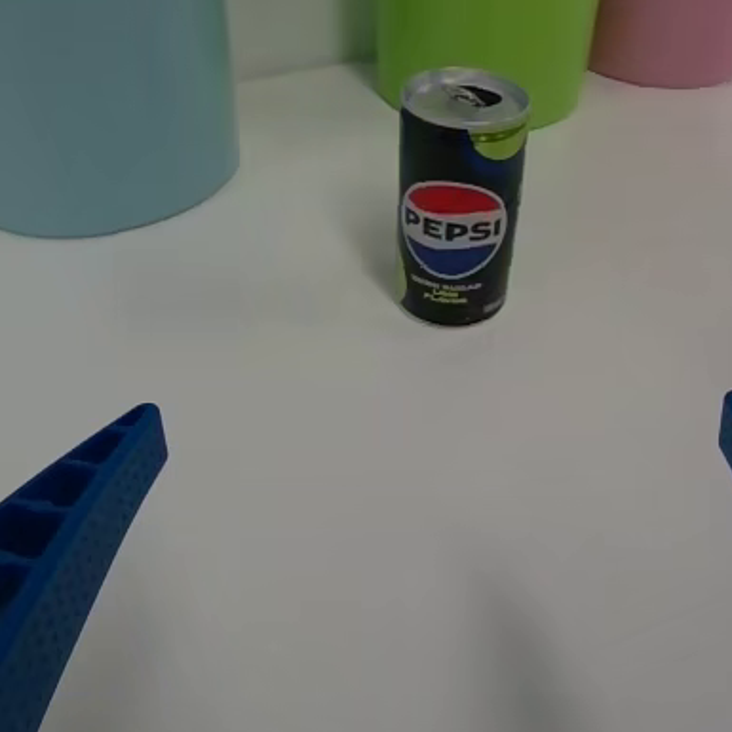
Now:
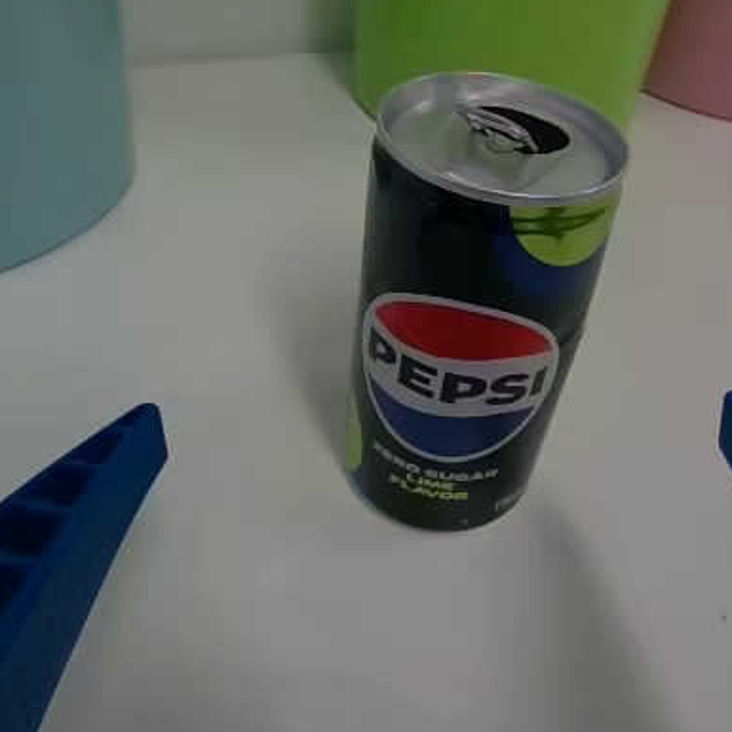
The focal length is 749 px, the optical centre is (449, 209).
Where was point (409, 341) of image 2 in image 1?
[426, 208]
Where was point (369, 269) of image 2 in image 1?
[403, 174]
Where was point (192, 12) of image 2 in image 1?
[257, 41]
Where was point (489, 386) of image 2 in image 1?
[469, 229]
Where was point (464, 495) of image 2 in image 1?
[465, 300]
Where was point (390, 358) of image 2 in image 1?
[417, 221]
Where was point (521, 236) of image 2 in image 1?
[476, 144]
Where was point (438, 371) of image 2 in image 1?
[442, 223]
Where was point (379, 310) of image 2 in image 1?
[410, 195]
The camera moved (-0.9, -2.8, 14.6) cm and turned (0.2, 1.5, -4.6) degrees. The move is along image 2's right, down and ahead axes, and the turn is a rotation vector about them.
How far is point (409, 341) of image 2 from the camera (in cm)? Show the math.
Match in image 1: (426, 208)
Lens distortion: small
Without the rotation = (426, 208) rotated by (-0.2, -1.5, 4.6) degrees = (406, 208)
Shift in y = 208 - 341 = -133 px
Pixels from centre = 208 - 209 = -1 px
Depth = (focal length * move down - pixels from centre * move ahead) / shift = (749 * (-2.8) - (-1) * 14.6) / (-133) = (-2097.2 - (-14.6)) / (-133) = -2082.6 / (-133) = 15.7 cm
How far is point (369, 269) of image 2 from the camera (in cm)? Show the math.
Match in image 1: (403, 174)
Lens distortion: small
Without the rotation = (403, 174) rotated by (-0.2, -1.5, 4.6) degrees = (386, 172)
Shift in y = 172 - 269 = -97 px
Pixels from centre = 172 - 209 = -37 px
Depth = (focal length * move down - pixels from centre * move ahead) / shift = (749 * (-2.8) - (-37) * 14.6) / (-97) = (-2097.2 - (-540.2)) / (-97) = -1557 / (-97) = 16.1 cm
